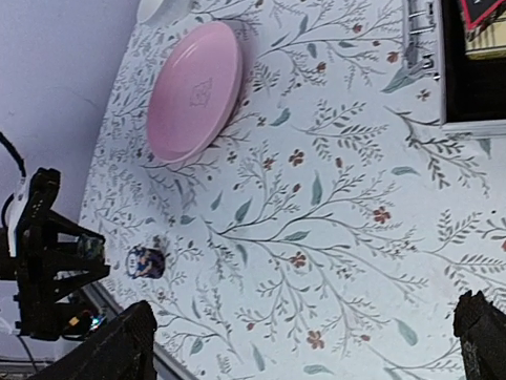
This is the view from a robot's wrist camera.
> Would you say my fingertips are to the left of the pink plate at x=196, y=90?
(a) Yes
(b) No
b
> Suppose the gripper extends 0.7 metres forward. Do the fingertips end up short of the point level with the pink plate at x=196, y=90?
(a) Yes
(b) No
b
